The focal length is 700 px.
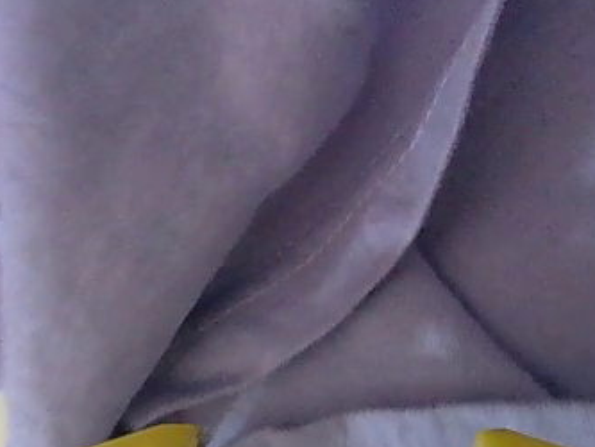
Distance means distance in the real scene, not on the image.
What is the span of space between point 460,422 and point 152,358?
56mm

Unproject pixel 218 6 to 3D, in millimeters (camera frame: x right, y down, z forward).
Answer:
(-12, -34, 111)

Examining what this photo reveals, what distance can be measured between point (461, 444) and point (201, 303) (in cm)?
5.5

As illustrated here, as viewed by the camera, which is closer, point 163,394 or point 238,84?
point 238,84

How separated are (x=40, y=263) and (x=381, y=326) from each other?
0.06 m

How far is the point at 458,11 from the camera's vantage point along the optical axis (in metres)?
0.11

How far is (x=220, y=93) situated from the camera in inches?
4.48

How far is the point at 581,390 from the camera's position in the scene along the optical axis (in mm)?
118

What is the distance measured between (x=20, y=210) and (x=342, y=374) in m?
0.07

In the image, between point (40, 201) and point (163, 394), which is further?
point (163, 394)

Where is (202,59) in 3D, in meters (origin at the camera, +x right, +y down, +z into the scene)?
(-0.015, -0.026, 0.113)

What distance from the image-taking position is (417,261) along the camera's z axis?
0.420 ft

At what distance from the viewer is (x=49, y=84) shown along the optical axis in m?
0.10

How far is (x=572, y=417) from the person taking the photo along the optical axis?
0.12 m

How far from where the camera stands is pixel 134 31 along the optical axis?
109 mm

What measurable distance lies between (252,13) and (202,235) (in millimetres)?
37

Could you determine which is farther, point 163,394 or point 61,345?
point 163,394

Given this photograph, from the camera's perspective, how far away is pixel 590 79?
11.3 cm

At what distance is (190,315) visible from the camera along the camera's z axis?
0.14m

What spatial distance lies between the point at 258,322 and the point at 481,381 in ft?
0.14

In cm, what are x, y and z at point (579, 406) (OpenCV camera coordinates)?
(4.8, 3.1, 11.8)
